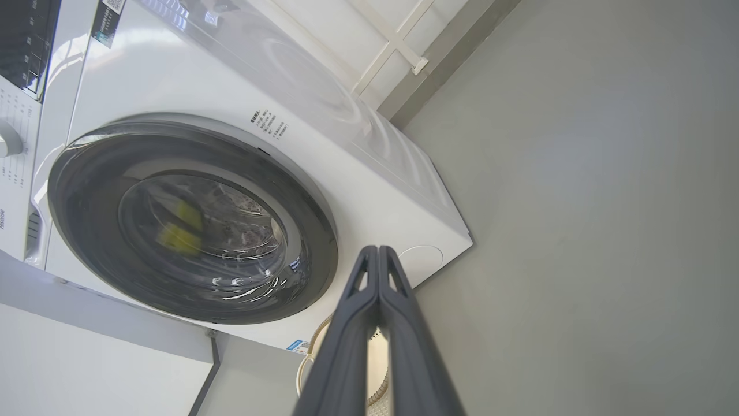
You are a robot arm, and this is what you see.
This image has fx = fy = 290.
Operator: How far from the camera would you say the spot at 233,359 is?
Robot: It's roughly 1.35 meters from the lens.
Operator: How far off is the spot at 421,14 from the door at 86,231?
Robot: About 1.09 meters.
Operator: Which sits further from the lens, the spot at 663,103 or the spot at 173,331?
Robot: It's the spot at 173,331.
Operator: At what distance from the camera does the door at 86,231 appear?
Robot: 0.44 meters, roughly.
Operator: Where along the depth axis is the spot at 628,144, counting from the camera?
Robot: Somewhere near 0.43 meters.
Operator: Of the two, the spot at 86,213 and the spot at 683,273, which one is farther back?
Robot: It's the spot at 86,213.
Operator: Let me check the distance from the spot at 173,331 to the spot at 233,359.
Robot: Best guess: 0.43 meters.
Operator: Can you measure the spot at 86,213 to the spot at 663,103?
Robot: Roughly 0.90 meters in a straight line.
